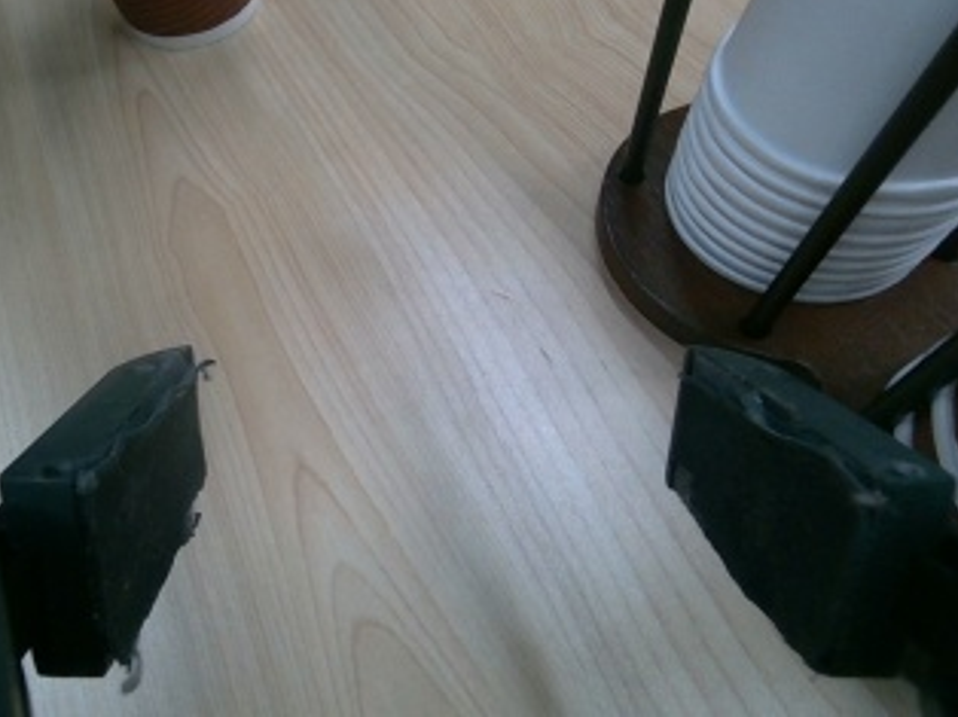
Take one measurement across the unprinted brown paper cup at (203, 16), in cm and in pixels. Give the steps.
Real span: about 5.4 cm
Edges: (123, 16), (248, 16)
Apparent span = 248 - 123 = 125 px
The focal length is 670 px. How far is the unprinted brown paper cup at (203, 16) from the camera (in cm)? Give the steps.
Distance = focal length * real span / apparent span = 670 * 5.4 / 125 = 28.9 cm
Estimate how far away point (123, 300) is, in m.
0.23
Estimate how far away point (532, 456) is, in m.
0.19
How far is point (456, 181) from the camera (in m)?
0.24
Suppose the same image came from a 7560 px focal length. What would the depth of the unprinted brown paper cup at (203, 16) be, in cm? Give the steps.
Distance = focal length * real span / apparent span = 7560 * 5.4 / 125 = 326.6 cm
